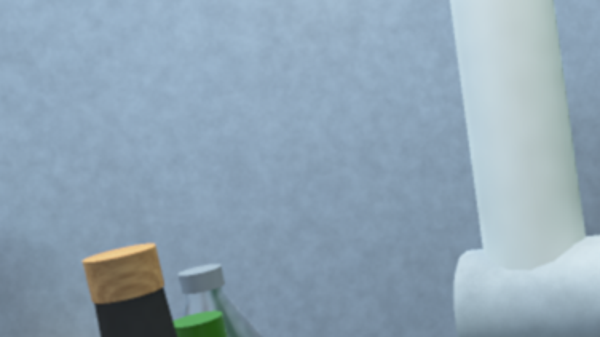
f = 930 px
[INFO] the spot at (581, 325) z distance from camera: 22.9 in
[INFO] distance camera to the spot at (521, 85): 24.2 in
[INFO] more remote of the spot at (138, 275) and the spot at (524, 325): The spot at (524, 325)
